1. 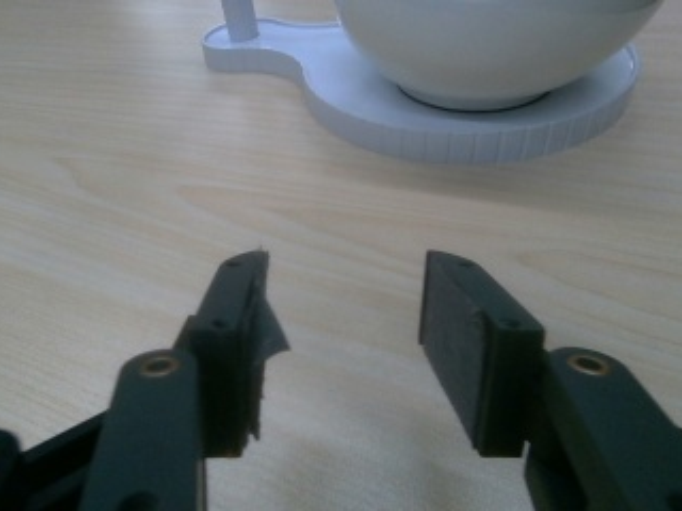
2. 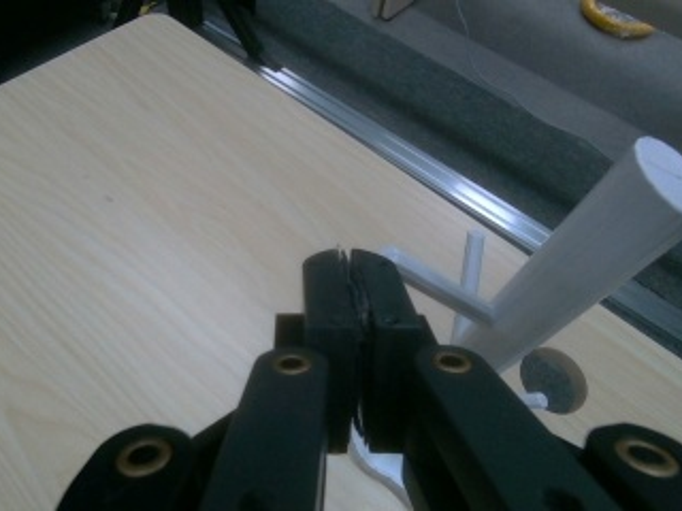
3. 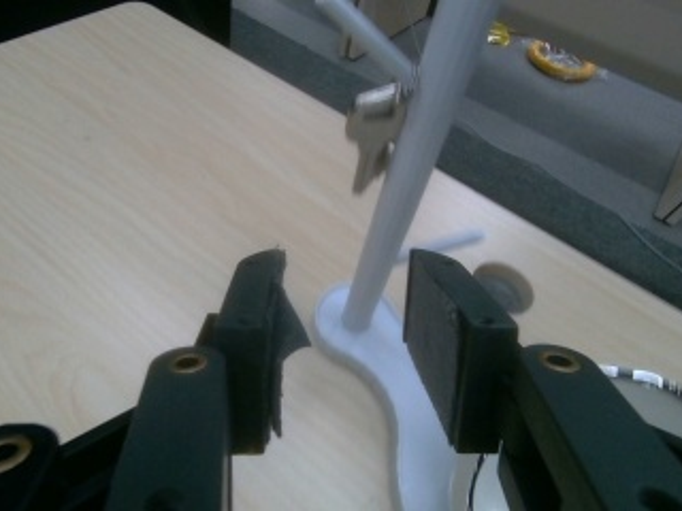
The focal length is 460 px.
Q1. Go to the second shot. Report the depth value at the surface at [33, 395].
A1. 0.291 meters

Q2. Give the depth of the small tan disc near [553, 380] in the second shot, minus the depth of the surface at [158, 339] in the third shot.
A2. 0.054 meters

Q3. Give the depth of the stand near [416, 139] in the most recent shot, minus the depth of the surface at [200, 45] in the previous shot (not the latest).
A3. -0.291 meters

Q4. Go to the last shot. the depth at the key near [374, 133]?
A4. 0.199 meters

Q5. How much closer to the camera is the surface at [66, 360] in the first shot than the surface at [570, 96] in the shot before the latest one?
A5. 1.275 meters

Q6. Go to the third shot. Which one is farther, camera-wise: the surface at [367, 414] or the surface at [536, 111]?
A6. the surface at [536, 111]

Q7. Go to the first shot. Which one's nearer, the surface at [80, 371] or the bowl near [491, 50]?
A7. the surface at [80, 371]

